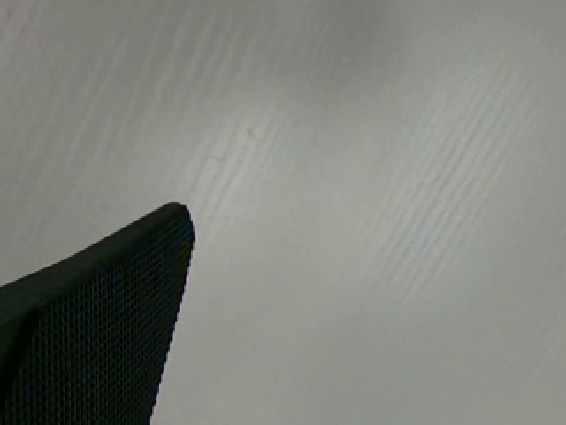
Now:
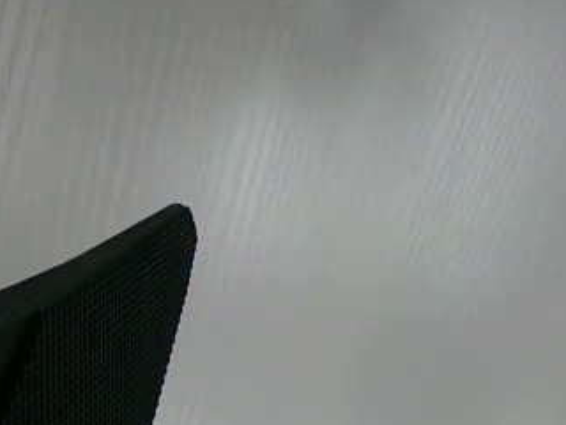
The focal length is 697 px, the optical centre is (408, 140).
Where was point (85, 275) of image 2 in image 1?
on the gripper
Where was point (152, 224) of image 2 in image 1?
on the gripper
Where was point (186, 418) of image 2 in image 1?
[274, 272]
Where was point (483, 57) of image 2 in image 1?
out of view
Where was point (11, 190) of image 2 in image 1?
out of view
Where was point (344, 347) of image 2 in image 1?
[440, 225]
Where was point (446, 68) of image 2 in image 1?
out of view
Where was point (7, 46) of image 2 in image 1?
out of view
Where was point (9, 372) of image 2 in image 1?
on the gripper
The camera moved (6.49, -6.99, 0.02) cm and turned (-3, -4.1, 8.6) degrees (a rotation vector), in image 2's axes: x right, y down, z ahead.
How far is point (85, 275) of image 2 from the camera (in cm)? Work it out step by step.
Same point in image 1: it moves with the camera, so can't triangulate
Depth ≈ 10.4 cm
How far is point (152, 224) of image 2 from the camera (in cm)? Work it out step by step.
Same point in image 1: it moves with the camera, so can't triangulate
Depth ≈ 13.4 cm
